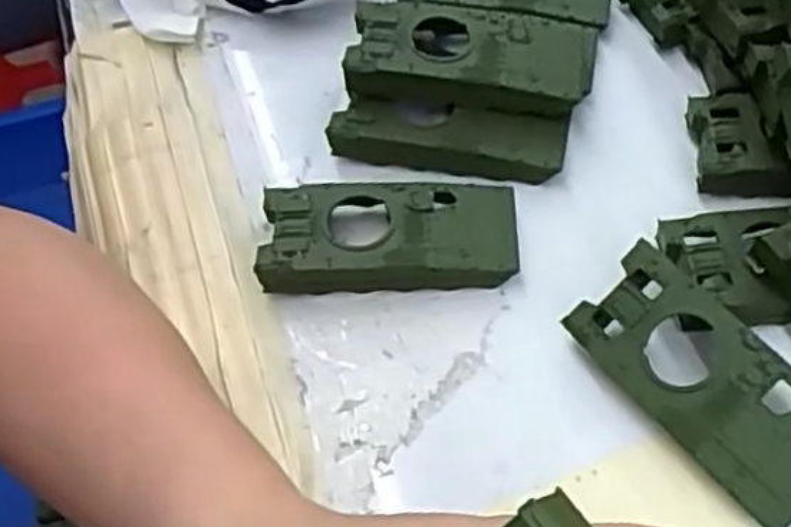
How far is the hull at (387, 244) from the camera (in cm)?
38.0
